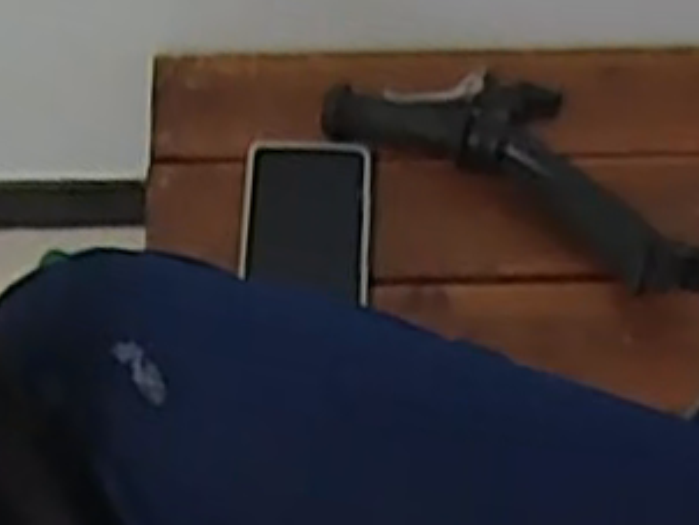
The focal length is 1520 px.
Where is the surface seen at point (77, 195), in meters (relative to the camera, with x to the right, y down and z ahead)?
(-0.205, -0.051, 1.137)

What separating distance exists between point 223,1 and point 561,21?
0.289 meters

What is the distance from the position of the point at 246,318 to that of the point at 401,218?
477mm

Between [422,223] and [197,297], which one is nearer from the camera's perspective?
[197,297]

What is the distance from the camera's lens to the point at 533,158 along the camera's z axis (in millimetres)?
974

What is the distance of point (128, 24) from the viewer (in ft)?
3.420

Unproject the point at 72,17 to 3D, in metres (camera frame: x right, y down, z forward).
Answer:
(-0.189, -0.168, 1.033)

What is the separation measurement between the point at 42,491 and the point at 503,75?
25.08 inches

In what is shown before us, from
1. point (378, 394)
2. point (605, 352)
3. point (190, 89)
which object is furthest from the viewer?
point (190, 89)

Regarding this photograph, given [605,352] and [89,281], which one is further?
[605,352]

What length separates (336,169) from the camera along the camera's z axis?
974mm

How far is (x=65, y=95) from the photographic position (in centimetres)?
107.6

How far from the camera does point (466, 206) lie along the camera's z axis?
959mm

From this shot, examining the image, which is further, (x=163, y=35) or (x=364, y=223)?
(x=163, y=35)

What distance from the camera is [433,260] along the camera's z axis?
3.089 ft

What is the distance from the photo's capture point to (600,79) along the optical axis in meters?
1.024

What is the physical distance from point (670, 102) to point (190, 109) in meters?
0.319

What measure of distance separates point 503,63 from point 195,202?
0.227 meters

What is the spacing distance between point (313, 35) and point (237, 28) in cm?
6.2

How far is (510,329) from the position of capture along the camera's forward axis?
0.915 m

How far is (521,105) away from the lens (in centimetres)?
98.9

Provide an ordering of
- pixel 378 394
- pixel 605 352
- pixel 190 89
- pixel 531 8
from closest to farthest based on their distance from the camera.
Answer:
pixel 378 394 → pixel 605 352 → pixel 190 89 → pixel 531 8

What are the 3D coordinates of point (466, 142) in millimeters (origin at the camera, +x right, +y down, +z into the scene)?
(74, -77, 974)
